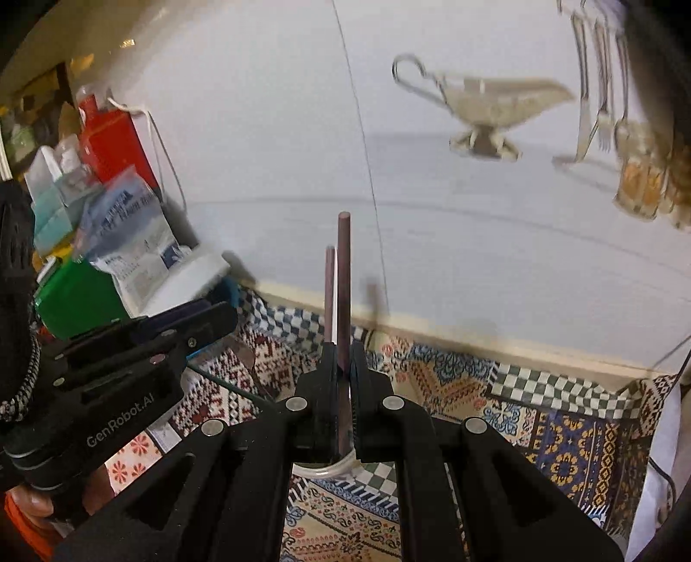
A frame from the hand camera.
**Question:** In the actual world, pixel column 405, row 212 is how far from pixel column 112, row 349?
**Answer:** about 25.1 centimeters

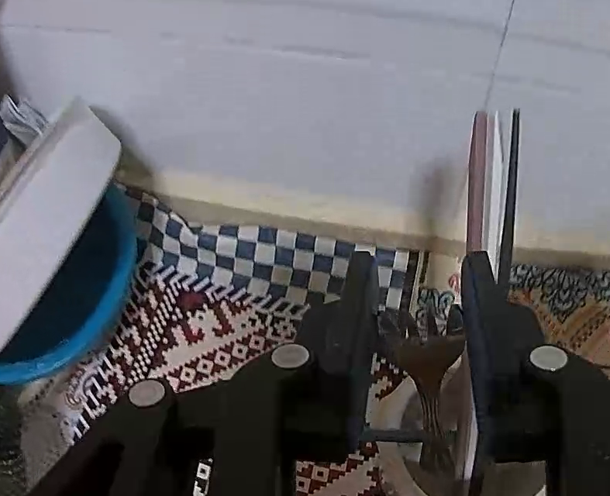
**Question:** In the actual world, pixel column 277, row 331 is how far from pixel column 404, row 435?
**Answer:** about 15.6 centimeters

